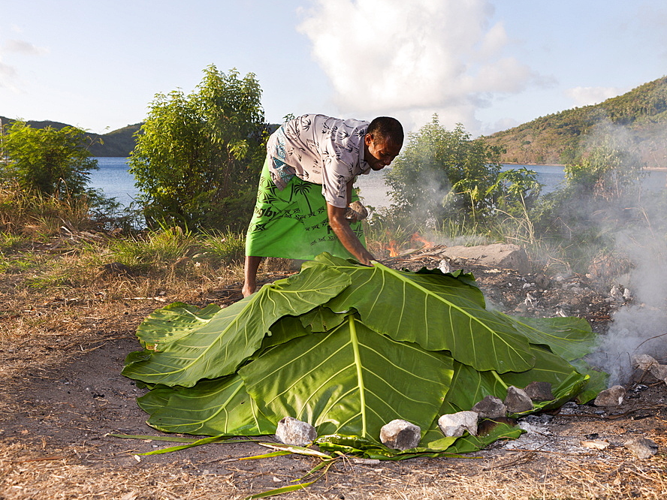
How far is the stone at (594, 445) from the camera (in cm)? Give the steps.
Opposite edges: (580, 443), (609, 445)
True size: about 10.7 cm
Size in pixels = sqrt((609 - 580)^2 + (445 - 443)^2) = 29 px
Focal length: about 500 px
Distance = focal length * true size / size in pixels = 500 * 10.7 / 29 = 184.5 cm
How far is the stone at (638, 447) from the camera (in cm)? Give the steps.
Opposite edges: (624, 446), (658, 446)
True size: about 11.9 cm
Size in pixels = 658 - 624 = 34 px
Distance = focal length * true size / size in pixels = 500 * 11.9 / 34 = 175.0 cm
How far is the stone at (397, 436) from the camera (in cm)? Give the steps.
Opposite edges: (379, 434), (420, 434)
True size: about 15.1 cm
Size in pixels = 420 - 379 = 41 px
Distance = focal length * true size / size in pixels = 500 * 15.1 / 41 = 184.1 cm
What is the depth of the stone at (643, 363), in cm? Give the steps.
Opposite edges: (631, 363), (658, 363)
True size: about 14.2 cm
Size in pixels = 658 - 631 = 27 px
Distance = focal length * true size / size in pixels = 500 * 14.2 / 27 = 263.0 cm
